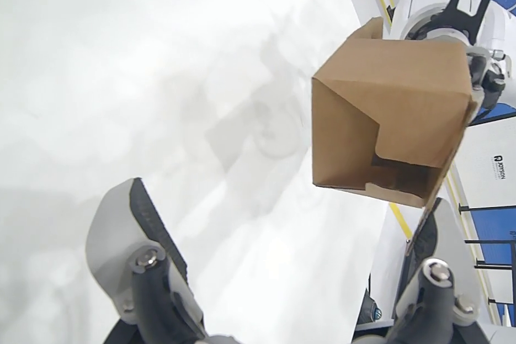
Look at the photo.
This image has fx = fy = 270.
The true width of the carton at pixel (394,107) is 8.1 cm.
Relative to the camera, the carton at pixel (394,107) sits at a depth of 13.3 cm.
